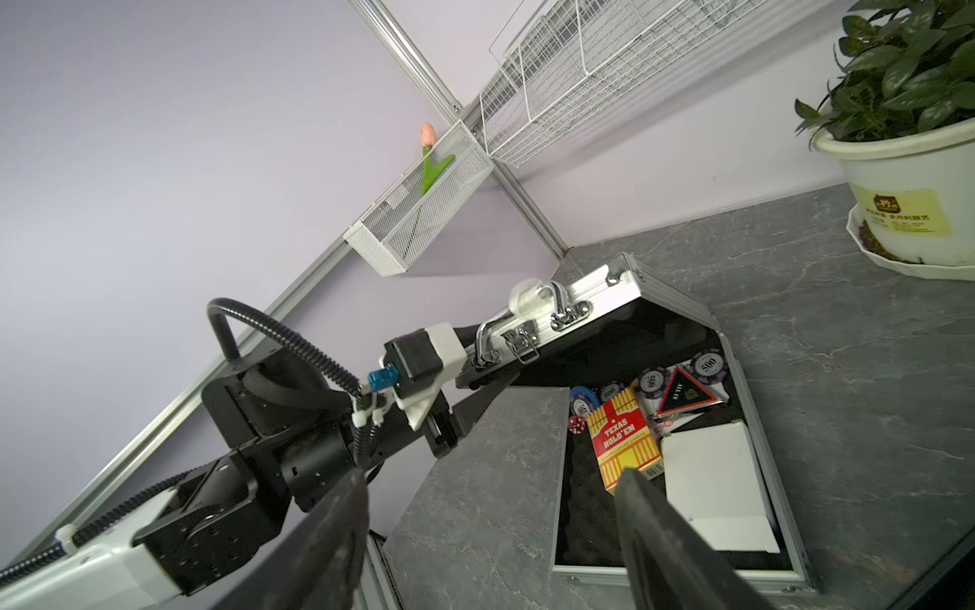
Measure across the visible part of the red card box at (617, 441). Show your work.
Real size ~ 5.9 cm
Edge pixels: (594, 450), (649, 429)
Size in the image = sqrt((649 - 594)**2 + (450 - 429)**2) = 59 px
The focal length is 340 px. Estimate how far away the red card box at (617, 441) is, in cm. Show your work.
Depth = focal length * real size / size in the image = 340 * 5.9 / 59 = 34.0 cm
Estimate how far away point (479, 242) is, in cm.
79.8
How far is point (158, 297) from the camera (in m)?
0.518
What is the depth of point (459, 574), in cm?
44.6
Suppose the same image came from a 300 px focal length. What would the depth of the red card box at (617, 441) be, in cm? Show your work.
Depth = focal length * real size / size in the image = 300 * 5.9 / 59 = 30.0 cm
